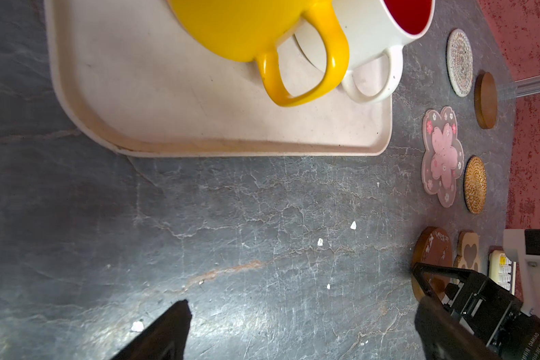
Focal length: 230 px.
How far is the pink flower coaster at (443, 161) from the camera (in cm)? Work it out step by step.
True size ≈ 14.7 cm
Opposite edges: (442, 204), (444, 107)
Apparent size = √((444 − 442)² + (204 − 107)²) = 97 px
Depth = focal length × true size ÷ apparent size = 230 × 14.7 ÷ 97 = 34.9 cm
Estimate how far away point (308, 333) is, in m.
0.211
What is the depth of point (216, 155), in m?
0.146
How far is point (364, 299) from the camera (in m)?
0.260
